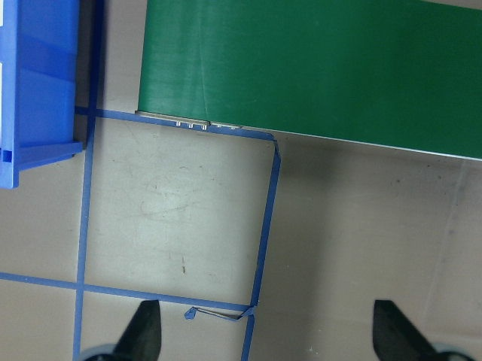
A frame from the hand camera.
Prompt: Is the blue bin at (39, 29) inside 14 cm of the manipulator's finger tips?
Response: No

